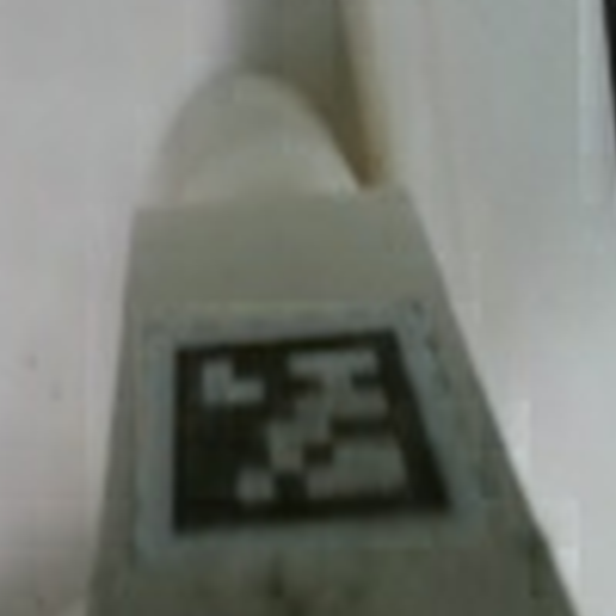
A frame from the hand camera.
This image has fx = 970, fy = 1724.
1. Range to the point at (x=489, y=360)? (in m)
Depth: 0.128 metres.
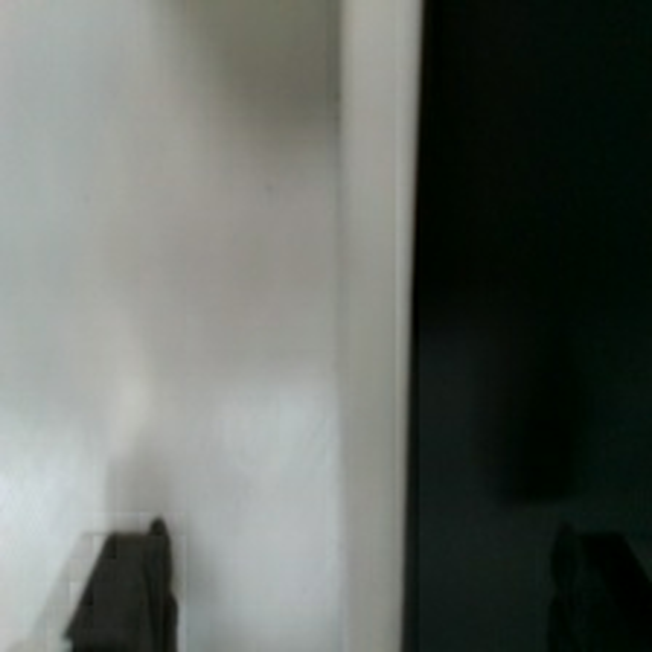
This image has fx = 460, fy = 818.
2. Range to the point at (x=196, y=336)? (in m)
Depth: 0.083 metres.
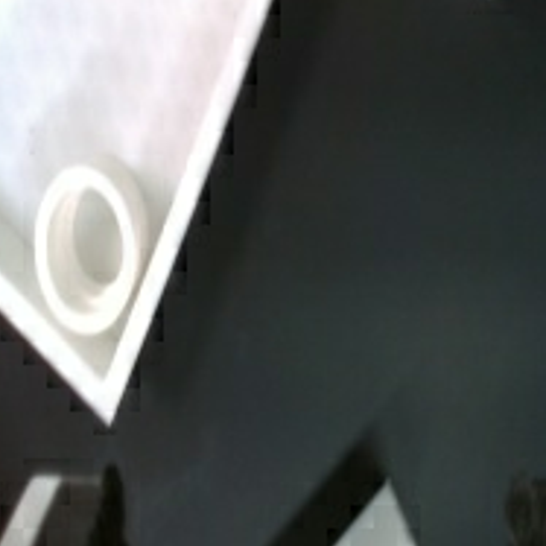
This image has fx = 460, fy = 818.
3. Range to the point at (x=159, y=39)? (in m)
Depth: 0.179 metres.
